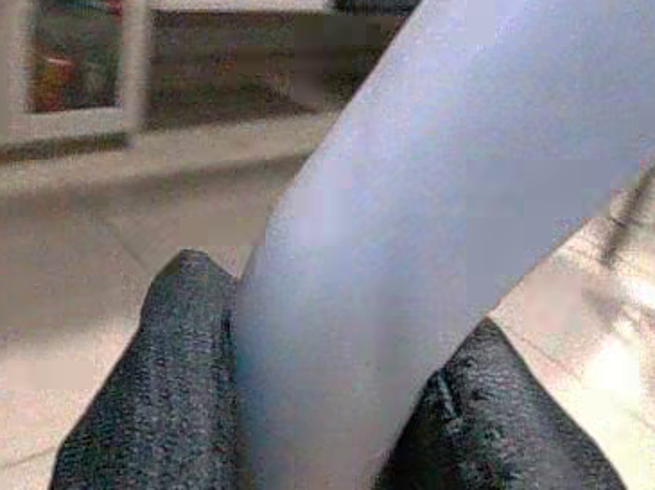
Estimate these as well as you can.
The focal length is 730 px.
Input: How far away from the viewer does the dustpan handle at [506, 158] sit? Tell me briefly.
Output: About 61 mm.
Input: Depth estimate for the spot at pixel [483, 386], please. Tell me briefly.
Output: Somewhere near 66 mm.
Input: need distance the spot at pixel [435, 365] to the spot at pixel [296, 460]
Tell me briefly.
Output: About 17 mm, straight-line.
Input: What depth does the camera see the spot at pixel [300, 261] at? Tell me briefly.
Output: 67 mm.
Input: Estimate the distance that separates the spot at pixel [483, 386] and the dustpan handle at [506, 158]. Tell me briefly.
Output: My estimate is 20 mm.
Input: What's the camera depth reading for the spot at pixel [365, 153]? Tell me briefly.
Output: Looks like 64 mm.
